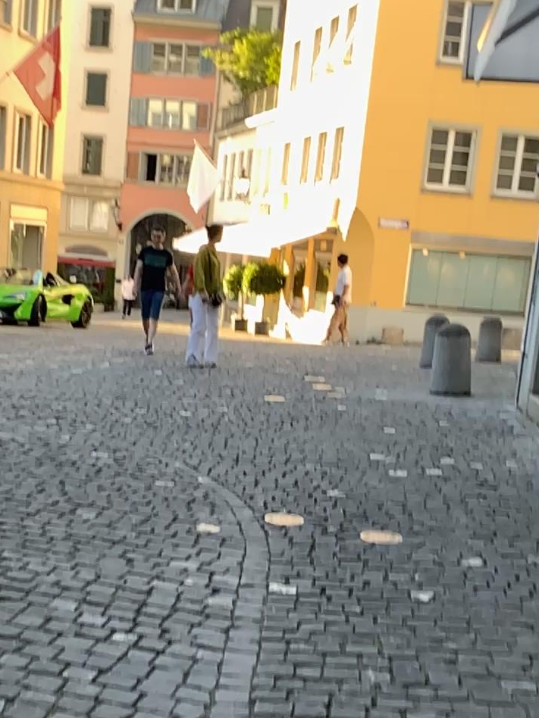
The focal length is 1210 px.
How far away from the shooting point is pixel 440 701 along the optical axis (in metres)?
3.41

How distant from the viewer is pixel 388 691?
349cm

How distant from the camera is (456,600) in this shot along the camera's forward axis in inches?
174

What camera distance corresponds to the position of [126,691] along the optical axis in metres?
3.33

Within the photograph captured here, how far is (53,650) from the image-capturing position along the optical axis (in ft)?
11.7

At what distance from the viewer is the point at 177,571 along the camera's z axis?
460 centimetres
